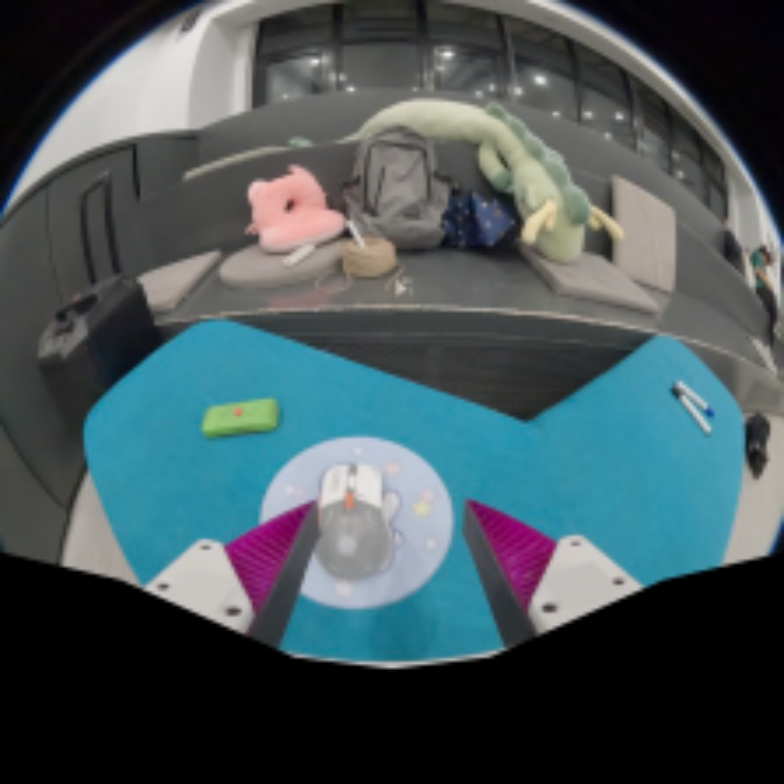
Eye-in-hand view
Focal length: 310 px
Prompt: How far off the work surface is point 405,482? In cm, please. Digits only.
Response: 0.0

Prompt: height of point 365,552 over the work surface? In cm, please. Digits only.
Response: 3.7

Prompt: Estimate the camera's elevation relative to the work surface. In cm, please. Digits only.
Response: 29.3

